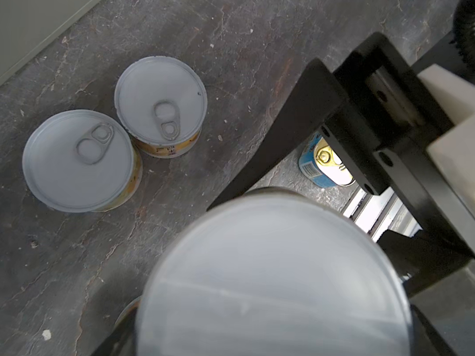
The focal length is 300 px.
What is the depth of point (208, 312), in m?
0.08
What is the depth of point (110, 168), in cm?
23.6
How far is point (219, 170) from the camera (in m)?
0.32
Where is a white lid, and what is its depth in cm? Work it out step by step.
Pixel: (75, 186)
Edges: (73, 212), (82, 110)
Apparent size = sqrt((82 - 73)**2 + (212 - 110)**2) = 102 px
Actual size ~ 7.4 cm
Depth = focal length * actual size / apparent size = 300 * 7.4 / 102 = 21.8 cm
